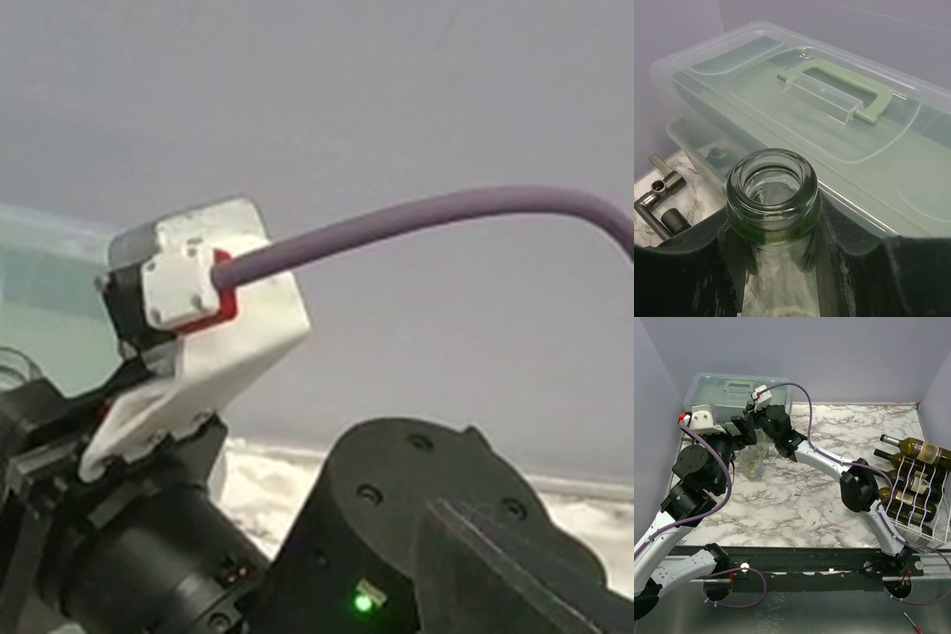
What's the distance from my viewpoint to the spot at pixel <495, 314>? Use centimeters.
82.3 centimetres
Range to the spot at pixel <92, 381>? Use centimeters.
51.9 centimetres
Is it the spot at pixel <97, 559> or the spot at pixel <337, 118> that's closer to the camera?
The spot at pixel <97, 559>
